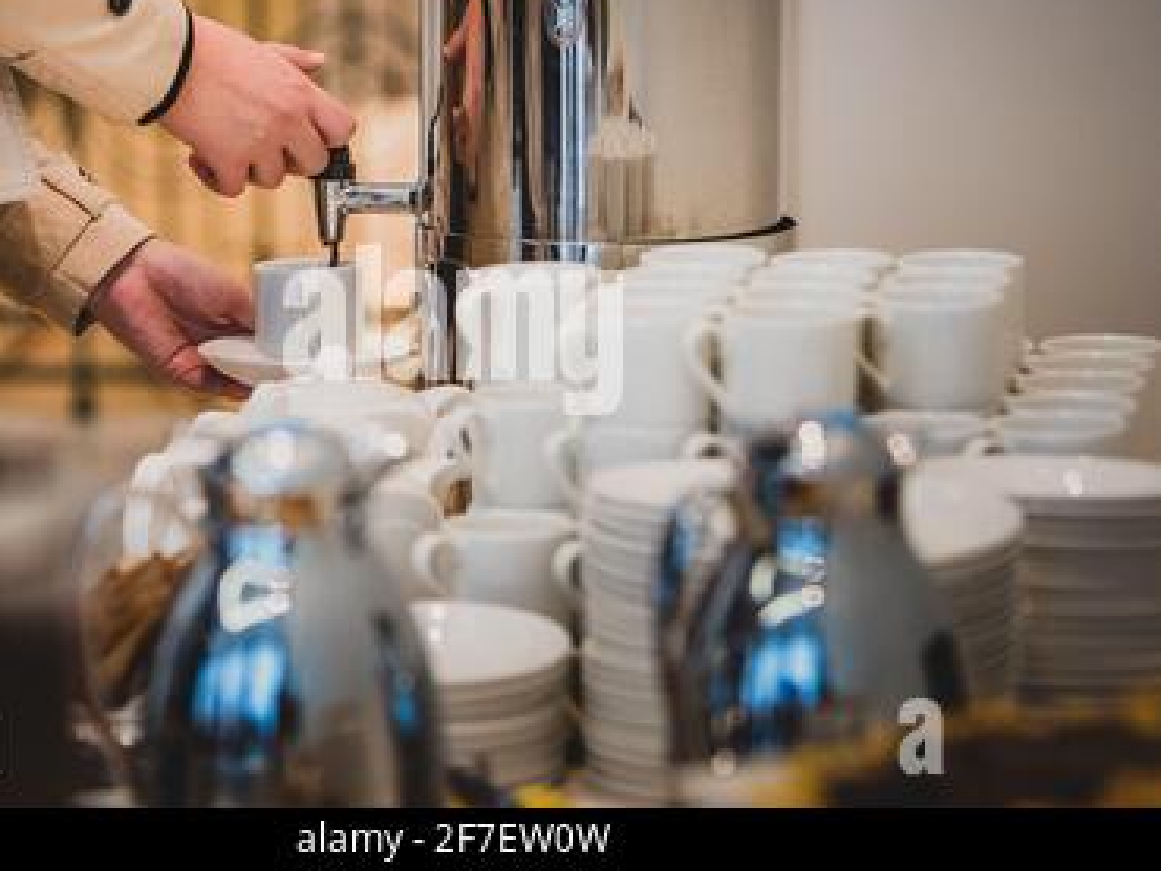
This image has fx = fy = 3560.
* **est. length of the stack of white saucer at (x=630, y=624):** 0.6 feet
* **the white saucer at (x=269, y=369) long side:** 0.5 feet
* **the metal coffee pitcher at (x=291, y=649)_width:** 0.4 feet
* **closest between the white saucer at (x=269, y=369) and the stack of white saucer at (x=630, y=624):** the stack of white saucer
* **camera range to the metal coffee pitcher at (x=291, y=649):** 6.0 feet
